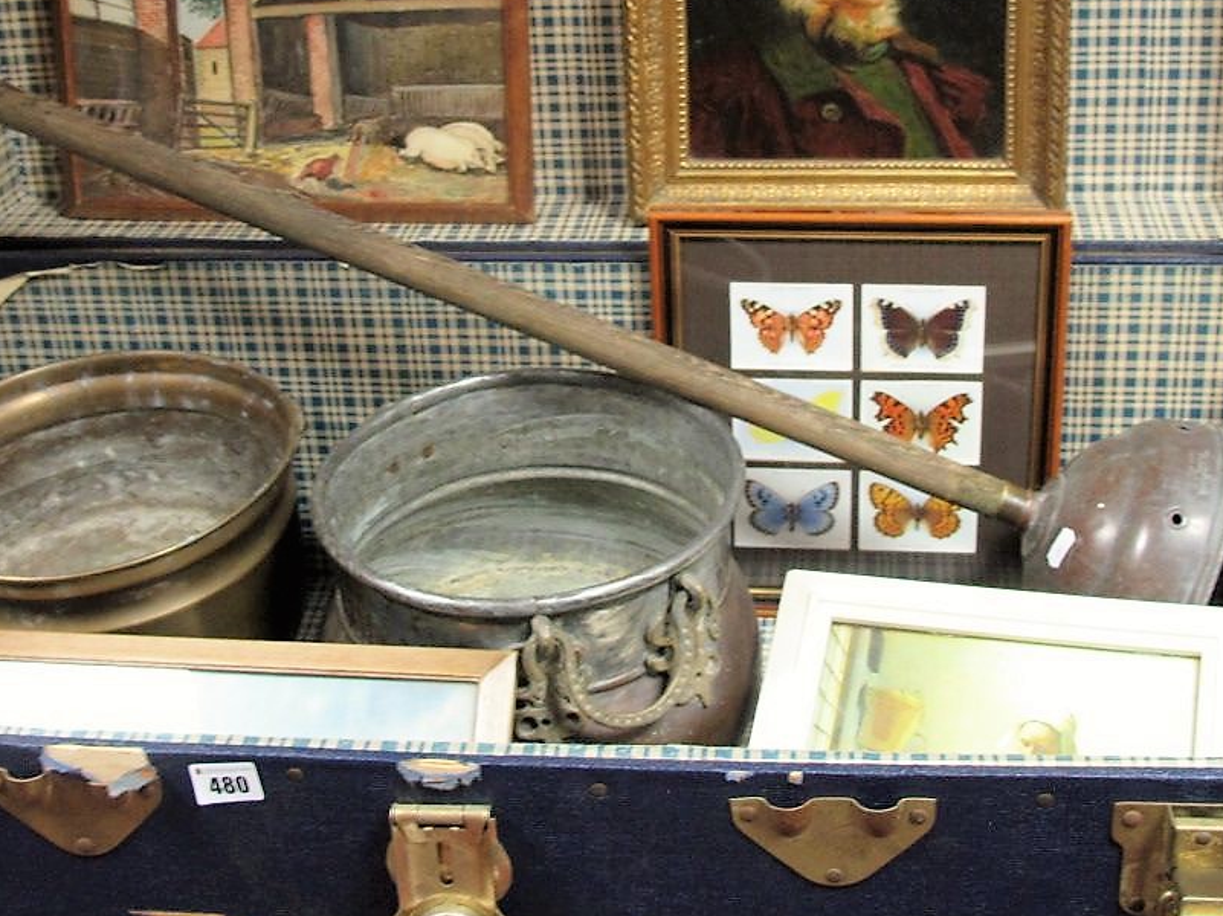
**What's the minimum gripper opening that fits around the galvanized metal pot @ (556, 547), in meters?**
0.27m

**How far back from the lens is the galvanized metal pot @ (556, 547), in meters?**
1.53m

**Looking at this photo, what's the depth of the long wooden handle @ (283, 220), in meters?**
1.40m

